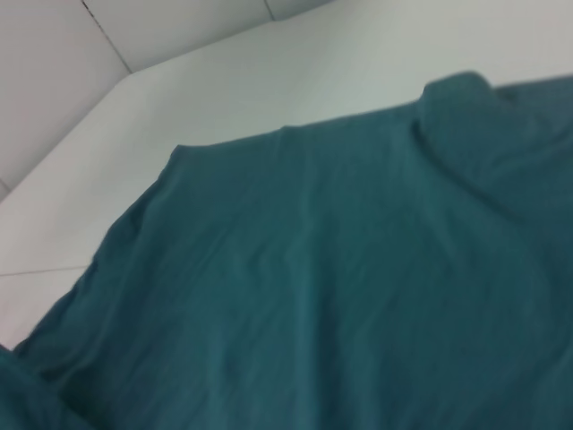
### Which of these is closer to the viewer: pixel (98, 283) or pixel (269, 343)? Reply in plain English.
Weighing pixel (98, 283) against pixel (269, 343) for camera distance, the nearer is pixel (269, 343).

### Which of these is closer to the viewer: pixel (233, 28) or pixel (448, 309)? Reply in plain English.
Weighing pixel (233, 28) against pixel (448, 309) for camera distance, the nearer is pixel (448, 309).

### Which of these is closer to the viewer: pixel (347, 180) or pixel (333, 349)? Reply in plain English.
Weighing pixel (347, 180) against pixel (333, 349) for camera distance, the nearer is pixel (333, 349).

